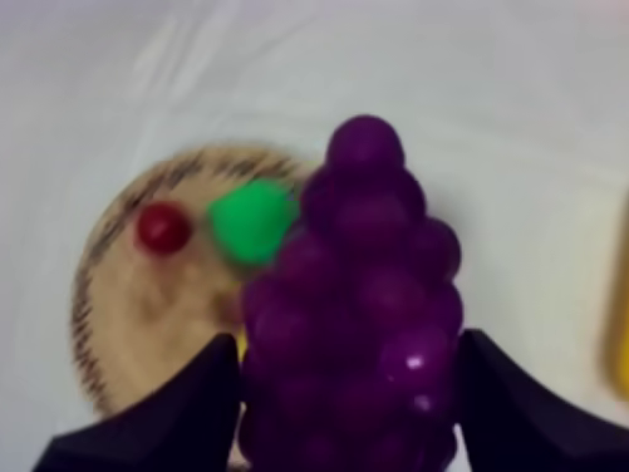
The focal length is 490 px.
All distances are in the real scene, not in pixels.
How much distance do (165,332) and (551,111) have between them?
39.2cm

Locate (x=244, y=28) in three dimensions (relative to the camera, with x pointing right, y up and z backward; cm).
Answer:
(-7.0, 19.7, -43.3)

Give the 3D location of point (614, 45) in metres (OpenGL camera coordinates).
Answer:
(0.281, 0.184, -0.374)

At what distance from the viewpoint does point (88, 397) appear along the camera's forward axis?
41.3 cm

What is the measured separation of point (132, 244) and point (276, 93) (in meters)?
0.188

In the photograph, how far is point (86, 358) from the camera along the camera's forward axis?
1.367 ft

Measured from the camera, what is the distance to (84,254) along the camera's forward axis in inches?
16.94

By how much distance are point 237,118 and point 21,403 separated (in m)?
0.380

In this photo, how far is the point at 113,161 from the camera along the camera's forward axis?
0.453m

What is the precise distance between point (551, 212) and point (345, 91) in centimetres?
20.3

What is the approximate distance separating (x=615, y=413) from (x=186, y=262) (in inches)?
15.65

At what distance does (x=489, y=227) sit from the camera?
37.7 cm

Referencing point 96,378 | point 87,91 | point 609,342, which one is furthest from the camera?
point 87,91

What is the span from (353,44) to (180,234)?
22.4 centimetres

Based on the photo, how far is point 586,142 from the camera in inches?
14.57

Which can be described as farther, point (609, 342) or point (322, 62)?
point (322, 62)

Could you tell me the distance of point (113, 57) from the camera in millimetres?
471

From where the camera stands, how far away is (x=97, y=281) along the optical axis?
42.3 centimetres

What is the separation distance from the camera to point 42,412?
43.2 cm

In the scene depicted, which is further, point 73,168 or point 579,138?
point 73,168

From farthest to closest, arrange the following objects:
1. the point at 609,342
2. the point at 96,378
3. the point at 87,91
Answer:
the point at 87,91
the point at 96,378
the point at 609,342

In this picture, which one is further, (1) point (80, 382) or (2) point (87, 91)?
(2) point (87, 91)

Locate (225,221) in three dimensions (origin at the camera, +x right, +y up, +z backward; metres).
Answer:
(-0.069, 0.011, -0.374)
